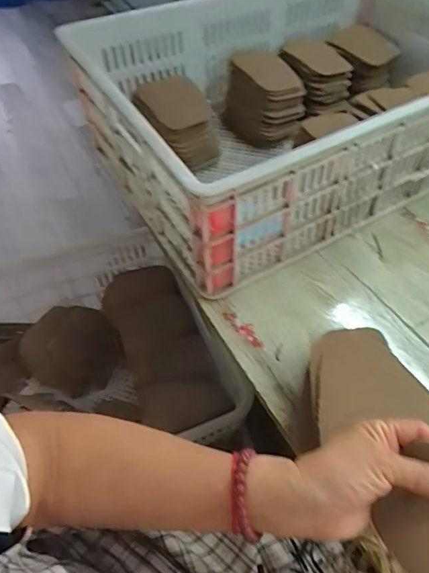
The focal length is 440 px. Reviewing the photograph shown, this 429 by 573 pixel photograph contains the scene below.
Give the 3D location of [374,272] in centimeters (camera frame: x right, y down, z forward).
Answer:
(23.2, -2.0, 60.9)

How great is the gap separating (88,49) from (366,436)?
0.73 meters

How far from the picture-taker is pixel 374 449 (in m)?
0.29

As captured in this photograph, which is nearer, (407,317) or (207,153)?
(407,317)

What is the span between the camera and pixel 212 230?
0.49m

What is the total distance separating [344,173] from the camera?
0.56 m

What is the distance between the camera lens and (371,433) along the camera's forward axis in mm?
308

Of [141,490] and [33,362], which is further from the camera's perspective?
[33,362]

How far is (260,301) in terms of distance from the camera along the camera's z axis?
58.2 cm

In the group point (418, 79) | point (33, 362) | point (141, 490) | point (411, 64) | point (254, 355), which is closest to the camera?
point (141, 490)

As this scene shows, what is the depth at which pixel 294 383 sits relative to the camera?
19.76 inches

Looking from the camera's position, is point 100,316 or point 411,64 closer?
point 411,64

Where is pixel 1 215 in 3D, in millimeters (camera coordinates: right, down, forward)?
(-800, -266, 1738)

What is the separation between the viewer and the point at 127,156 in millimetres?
663

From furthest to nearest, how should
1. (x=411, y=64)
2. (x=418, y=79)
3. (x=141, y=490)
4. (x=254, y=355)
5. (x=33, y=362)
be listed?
(x=33, y=362) > (x=411, y=64) > (x=418, y=79) > (x=254, y=355) > (x=141, y=490)

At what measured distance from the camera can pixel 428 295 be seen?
0.57 m

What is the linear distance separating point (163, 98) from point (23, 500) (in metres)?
0.68

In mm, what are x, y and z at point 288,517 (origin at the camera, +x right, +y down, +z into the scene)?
(51, 158, 287)

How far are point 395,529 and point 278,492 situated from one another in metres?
0.09

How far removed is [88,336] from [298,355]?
1.841ft

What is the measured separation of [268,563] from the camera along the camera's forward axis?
0.39 m

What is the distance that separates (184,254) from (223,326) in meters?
0.12

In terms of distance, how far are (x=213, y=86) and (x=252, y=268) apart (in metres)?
0.47
